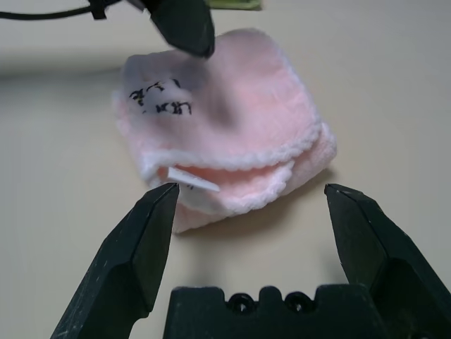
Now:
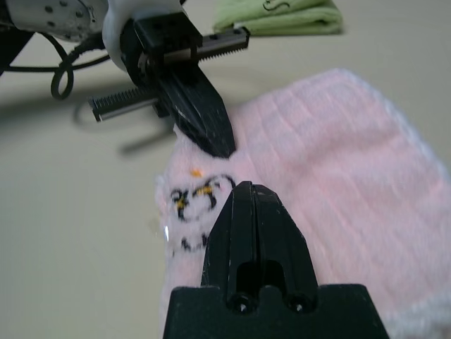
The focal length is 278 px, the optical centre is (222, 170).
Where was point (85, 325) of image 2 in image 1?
[68, 200]
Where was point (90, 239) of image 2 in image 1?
[61, 152]
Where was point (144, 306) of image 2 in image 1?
[111, 187]
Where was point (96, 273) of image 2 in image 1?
[71, 172]
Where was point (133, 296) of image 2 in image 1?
[102, 182]
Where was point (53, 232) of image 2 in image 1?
[27, 149]
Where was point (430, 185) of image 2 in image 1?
[292, 96]
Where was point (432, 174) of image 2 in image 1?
[294, 90]
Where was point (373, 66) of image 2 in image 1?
[281, 36]
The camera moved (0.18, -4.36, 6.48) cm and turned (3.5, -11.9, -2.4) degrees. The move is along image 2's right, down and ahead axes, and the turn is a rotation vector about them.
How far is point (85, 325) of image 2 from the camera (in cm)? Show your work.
In image 1: (68, 200)
Lens distortion: small
Corrected for the turn = (68, 200) rotated by (-3.5, 11.9, 2.4) degrees = (134, 209)
Disparity in y = 209 - 325 = -116 px
Pixels from centre = 209 - 170 = 39 px
Depth = (focal length · move down - pixels from centre · move ahead) / disparity = (278 · (-4.36) - 39 · 6.48) / (-116) = (-1212.08 - 252.72) / (-116) = -1464.8 / (-116) = 12.6 cm
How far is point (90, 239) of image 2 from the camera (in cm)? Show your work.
In image 1: (61, 152)
Lens distortion: small
Corrected for the turn = (61, 152) rotated by (-3.5, 11.9, 2.4) degrees = (131, 165)
Disparity in y = 165 - 239 = -74 px
Pixels from centre = 165 - 170 = -5 px
Depth = (focal length · move down - pixels from centre · move ahead) / disparity = (278 · (-4.36) - (-5) · 6.48) / (-74) = (-1212.08 - (-32.4)) / (-74) = -1179.68 / (-74) = 15.9 cm
